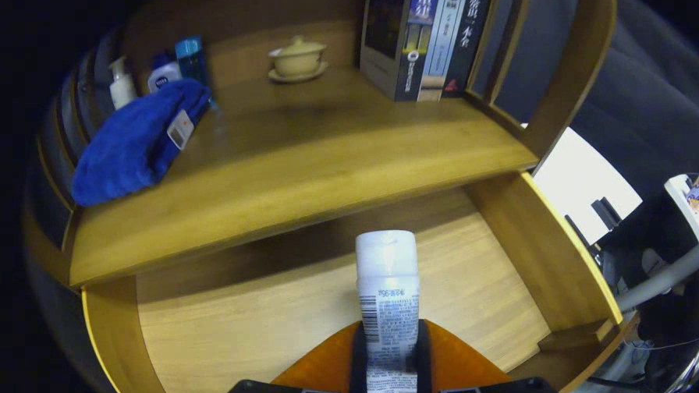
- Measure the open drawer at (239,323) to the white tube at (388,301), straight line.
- 7 in
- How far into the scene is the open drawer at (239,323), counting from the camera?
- Roughly 8 in.
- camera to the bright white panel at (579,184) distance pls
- 14 in or so.
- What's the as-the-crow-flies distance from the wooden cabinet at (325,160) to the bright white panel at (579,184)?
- My estimate is 19 in.
